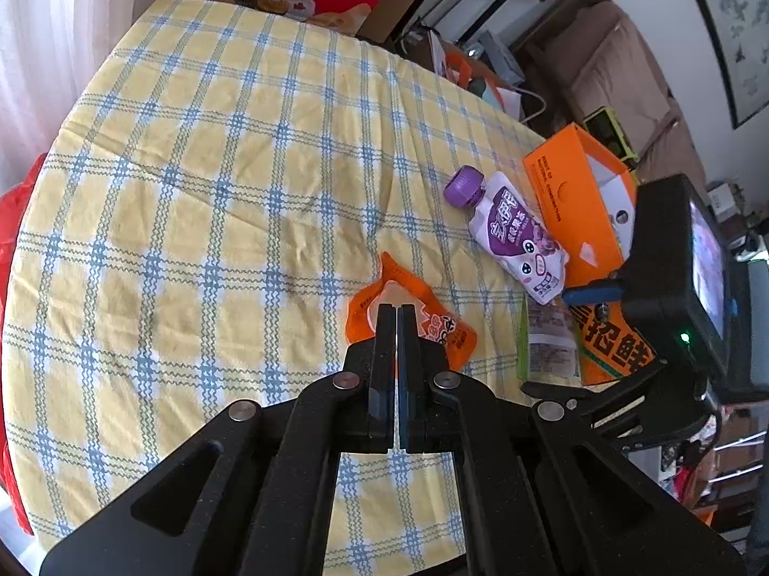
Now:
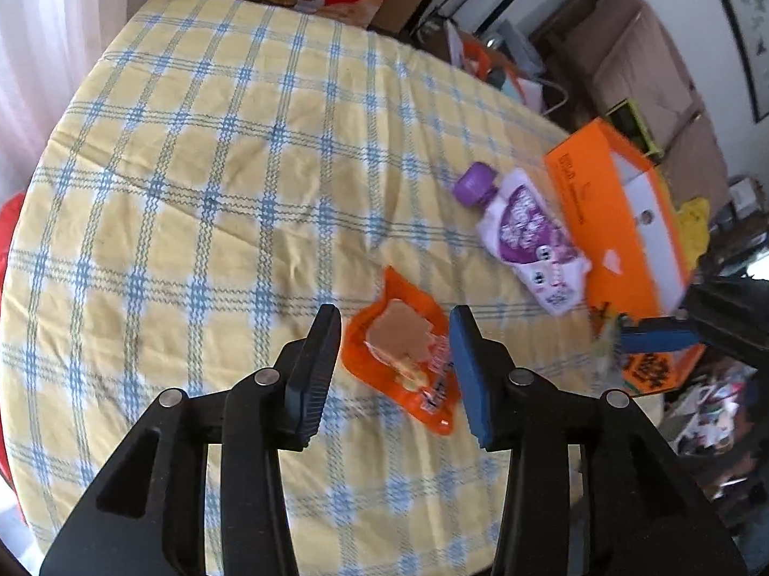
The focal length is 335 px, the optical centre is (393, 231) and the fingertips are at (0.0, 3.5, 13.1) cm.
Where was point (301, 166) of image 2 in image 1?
[304, 162]
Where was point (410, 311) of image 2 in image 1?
[404, 292]
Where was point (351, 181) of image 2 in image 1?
[349, 176]
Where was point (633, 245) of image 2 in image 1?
[608, 240]
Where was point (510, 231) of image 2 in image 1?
[498, 227]
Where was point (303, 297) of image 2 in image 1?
[309, 278]
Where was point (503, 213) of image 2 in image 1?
[490, 211]
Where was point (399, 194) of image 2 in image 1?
[391, 189]
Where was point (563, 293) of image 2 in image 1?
[549, 282]
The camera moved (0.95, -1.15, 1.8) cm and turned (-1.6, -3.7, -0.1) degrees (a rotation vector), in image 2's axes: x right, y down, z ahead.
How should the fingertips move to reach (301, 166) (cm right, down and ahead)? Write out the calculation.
In image 1: (304, 162)
Lens distortion: small
Corrected for the turn = (304, 162) rotated by (1.6, 3.7, 0.1) degrees = (326, 153)
Disparity in x = 326 - 301 = 25 px
Pixels from centre = 326 - 393 = -67 px
Depth = (focal length · move right - pixels from centre · move ahead) / disparity = (335 · 0.95 - (-67) · 1.8) / 25 = (318.25 - (-120.6)) / 25 = 438.85 / 25 = 17.6 cm
Right of the camera ≈ -5.1 cm
Down from the camera ≈ -3.6 cm
Offset = (right, down, depth) - fingertips = (-5.1, -3.6, 17.6) - (0.0, 3.5, 13.1) = (-5.1, -7.1, 4.5) cm
Between the fingers? no
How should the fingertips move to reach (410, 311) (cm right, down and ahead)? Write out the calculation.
In image 1: (404, 292)
Lens distortion: small
Corrected for the turn = (404, 292) rotated by (1.6, 3.7, 0.1) degrees = (426, 283)
Disparity in y = 283 - 311 = -28 px
Pixels from centre = 283 - 231 = 52 px
Depth = (focal length · move down - pixels from centre · move ahead) / disparity = (335 · (-1.15) - 52 · 1.8) / (-28) = (-385.25 - 93.6) / (-28) = -478.85 / (-28) = 17.1 cm
Right of the camera = (x - centre x) · depth / focal length = (410 - 393) · 17.1 / 335 = 0.9 cm
Down from the camera = (y - centre y) · depth / focal length = (311 - 231) · 17.1 / 335 = 4.1 cm
Offset = (right, down, depth) - fingertips = (0.9, 4.1, 17.1) - (0.0, 3.5, 13.1) = (0.9, 0.6, 4.0) cm
Between the fingers? no
